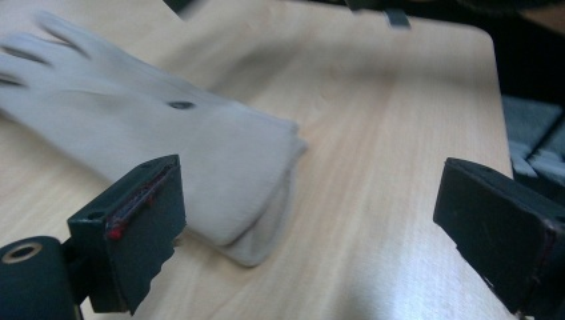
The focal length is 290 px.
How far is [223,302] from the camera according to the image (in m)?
0.123

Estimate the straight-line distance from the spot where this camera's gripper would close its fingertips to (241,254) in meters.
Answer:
0.053

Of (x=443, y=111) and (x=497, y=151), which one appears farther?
(x=443, y=111)

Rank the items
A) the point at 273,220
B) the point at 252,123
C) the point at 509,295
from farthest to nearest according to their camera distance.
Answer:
the point at 252,123 → the point at 273,220 → the point at 509,295

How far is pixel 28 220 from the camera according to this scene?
150 millimetres

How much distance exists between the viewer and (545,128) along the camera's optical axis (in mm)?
1088

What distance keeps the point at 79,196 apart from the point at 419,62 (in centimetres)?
28.4

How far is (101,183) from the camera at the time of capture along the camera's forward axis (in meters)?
0.168

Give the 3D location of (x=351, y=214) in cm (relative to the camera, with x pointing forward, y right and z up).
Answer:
(15.3, 3.6, -2.8)

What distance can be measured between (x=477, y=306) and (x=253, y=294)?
0.095 metres

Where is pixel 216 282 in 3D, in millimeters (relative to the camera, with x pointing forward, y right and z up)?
(129, -30, -54)

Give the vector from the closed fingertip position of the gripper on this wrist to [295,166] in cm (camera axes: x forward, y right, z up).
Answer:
(6.4, -0.2, 0.4)

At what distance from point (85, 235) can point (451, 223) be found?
9.6cm

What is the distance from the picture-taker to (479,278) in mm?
129

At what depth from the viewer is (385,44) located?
0.289m

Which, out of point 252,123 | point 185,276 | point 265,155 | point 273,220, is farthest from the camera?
point 252,123

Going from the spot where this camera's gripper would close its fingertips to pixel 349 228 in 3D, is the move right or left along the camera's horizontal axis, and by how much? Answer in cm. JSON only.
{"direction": "right", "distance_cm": 2.5}

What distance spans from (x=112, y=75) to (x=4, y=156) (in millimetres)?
86

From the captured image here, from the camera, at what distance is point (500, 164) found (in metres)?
0.176

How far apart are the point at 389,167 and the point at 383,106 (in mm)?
63

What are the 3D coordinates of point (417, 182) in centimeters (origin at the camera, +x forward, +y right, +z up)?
(16.8, 7.8, -1.3)

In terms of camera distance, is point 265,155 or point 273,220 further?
point 265,155

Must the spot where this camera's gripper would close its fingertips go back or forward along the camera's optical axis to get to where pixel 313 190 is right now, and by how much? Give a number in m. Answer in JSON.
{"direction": "forward", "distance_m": 0.051}

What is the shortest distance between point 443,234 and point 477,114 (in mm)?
116

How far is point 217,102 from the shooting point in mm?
219

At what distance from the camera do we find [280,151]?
18.6 centimetres
